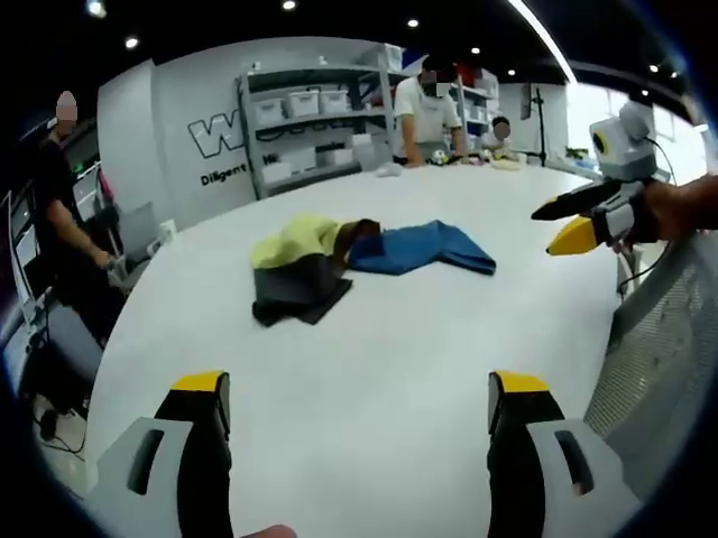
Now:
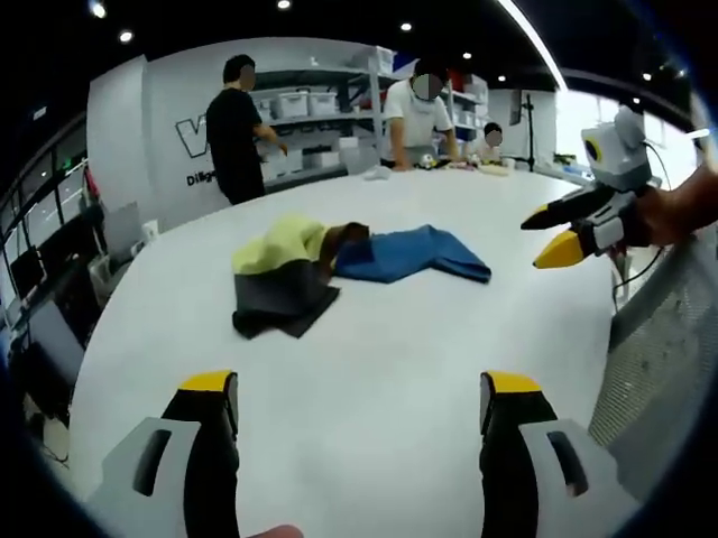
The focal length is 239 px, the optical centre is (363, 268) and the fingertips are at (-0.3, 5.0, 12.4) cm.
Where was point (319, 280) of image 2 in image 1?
[332, 272]
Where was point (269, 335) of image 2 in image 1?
[287, 323]
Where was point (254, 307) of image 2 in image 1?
[272, 298]
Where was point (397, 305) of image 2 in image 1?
[407, 297]
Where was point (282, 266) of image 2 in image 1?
[298, 260]
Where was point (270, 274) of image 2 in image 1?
[287, 267]
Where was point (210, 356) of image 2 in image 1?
[228, 346]
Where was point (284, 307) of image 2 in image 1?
[300, 297]
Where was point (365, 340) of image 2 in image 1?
[375, 327]
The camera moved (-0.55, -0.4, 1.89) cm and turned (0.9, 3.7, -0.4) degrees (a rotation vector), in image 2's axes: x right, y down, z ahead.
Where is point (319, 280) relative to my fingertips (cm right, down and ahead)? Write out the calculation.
Match in image 1: (332, 272)
Lens distortion: small
Corrected for the turn = (332, 272) rotated by (-0.9, -3.7, 0.4) degrees = (316, 276)
Disparity in y = 276 − 280 = -4 px, too small to triangulate
Depth by eye ≈ 29.5 cm
Right of the camera ≈ -5.6 cm
Down from the camera ≈ 1.5 cm
Offset = (right, down, depth) − fingertips = (-5.6, 1.5, 29.5) − (-0.3, 5.0, 12.4) = (-5.3, -3.5, 17.1) cm
If I closed now, would that point be between the fingertips? no
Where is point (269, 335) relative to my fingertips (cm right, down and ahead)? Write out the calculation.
Match in image 1: (287, 323)
Lens distortion: small
Corrected for the turn = (287, 323) rotated by (-0.9, -3.7, 0.4) degrees = (269, 328)
Disparity in y = 328 − 335 = -7 px, too small to triangulate
Depth by eye ≈ 23.2 cm
Right of the camera ≈ -9.9 cm
Down from the camera ≈ 7.1 cm
Offset = (right, down, depth) − fingertips = (-9.9, 7.1, 23.2) − (-0.3, 5.0, 12.4) = (-9.6, 2.1, 10.8) cm
If I closed now, would that point be between the fingertips? no
